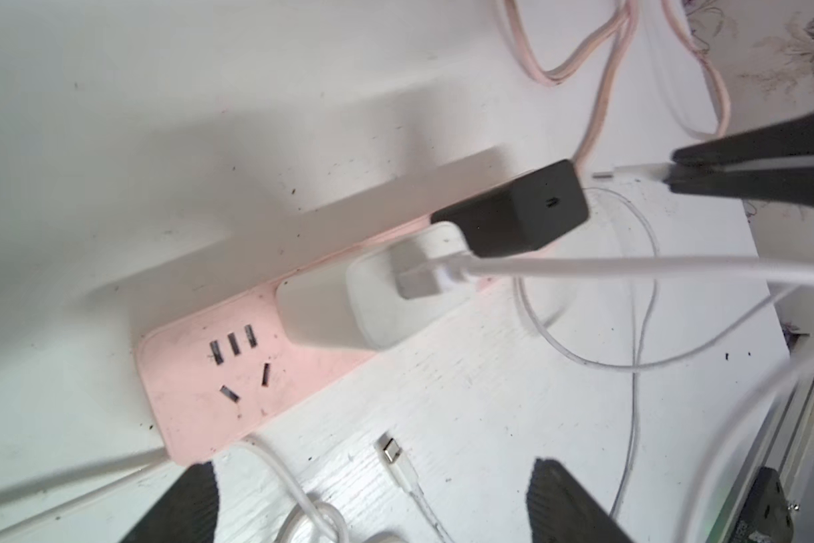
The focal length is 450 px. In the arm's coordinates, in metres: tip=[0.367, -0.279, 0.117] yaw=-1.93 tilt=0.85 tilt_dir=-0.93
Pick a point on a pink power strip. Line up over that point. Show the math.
Pink power strip: pixel (226, 374)
Going straight down, the gripper lands at: (262, 425)
Error right in the picture ~ -0.014 m
Error up in the picture ~ 0.016 m
Picture right, in the arm's axes = (cos(yaw), sin(yaw)) = (cos(-1.93), sin(-1.93)) = (-0.352, -0.936)
Picture up, in the arm's axes = (-sin(yaw), cos(yaw)) = (0.936, -0.352)
Move = error right * picture right + error up * picture up = -0.014 * (-0.352, -0.936) + 0.016 * (0.936, -0.352) = (0.020, 0.007) m
Goal = tip + move = (0.367, -0.279) + (0.020, 0.007) = (0.387, -0.272) m
Distance to move = sqrt(0.020**2 + 0.007**2) = 0.021 m
Lined up to begin with (within 0.02 m)? 0.021 >= 0.02, so no
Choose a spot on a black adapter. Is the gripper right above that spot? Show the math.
Black adapter: pixel (515, 217)
Going straight down, the gripper lands at: (262, 425)
Error right in the picture ~ 0.081 m
Error up in the picture ~ 0.070 m
Picture right, in the arm's axes = (cos(yaw), sin(yaw)) = (cos(-1.93), sin(-1.93)) = (-0.352, -0.936)
Picture up, in the arm's axes = (-sin(yaw), cos(yaw)) = (0.936, -0.352)
Move = error right * picture right + error up * picture up = 0.081 * (-0.352, -0.936) + 0.070 * (0.936, -0.352) = (0.037, -0.100) m
Goal = tip + move = (0.367, -0.279) + (0.037, -0.100) = (0.404, -0.379) m
Distance to move = sqrt(0.037**2 + (-0.100)**2) = 0.107 m
Lined up (within 0.02 m)? 0.107 >= 0.02, so no
